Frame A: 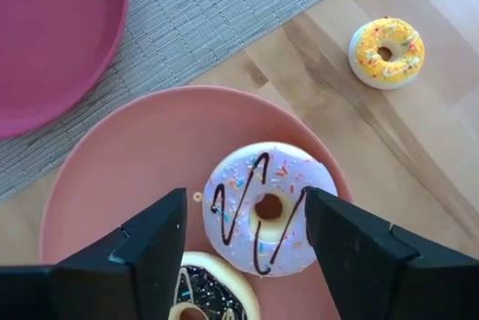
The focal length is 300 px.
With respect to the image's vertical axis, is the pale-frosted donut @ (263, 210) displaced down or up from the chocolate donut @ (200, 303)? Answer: up
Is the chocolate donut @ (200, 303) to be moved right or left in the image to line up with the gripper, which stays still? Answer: right
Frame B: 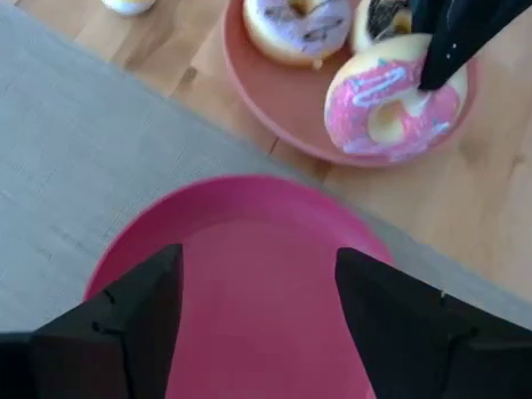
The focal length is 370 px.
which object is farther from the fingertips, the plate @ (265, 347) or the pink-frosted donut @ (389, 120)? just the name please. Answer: pink-frosted donut
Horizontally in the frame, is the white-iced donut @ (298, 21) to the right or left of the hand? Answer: right
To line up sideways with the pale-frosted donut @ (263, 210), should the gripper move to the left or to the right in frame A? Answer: right
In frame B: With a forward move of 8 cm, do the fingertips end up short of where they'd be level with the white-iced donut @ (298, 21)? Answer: Yes
